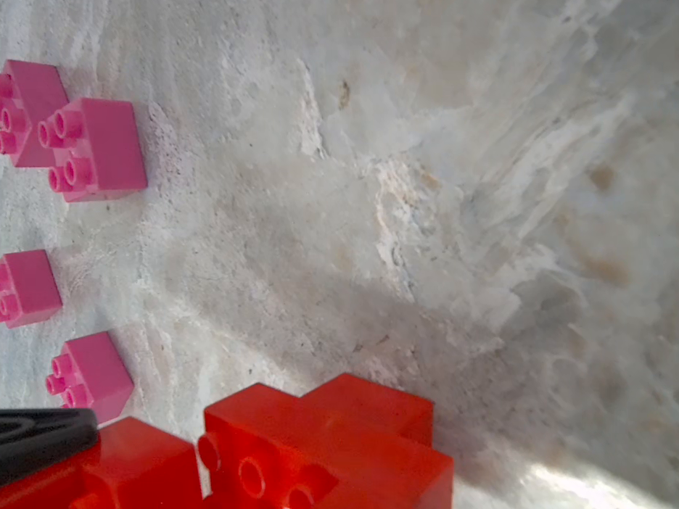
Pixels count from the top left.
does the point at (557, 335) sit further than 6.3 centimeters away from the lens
yes
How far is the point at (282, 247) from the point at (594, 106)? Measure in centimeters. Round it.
10
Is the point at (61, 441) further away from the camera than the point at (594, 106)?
yes
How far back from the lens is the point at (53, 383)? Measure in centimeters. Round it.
24
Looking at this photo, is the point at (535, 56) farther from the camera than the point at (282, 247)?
no
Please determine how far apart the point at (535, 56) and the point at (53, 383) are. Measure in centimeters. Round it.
24
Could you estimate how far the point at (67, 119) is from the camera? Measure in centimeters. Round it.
19
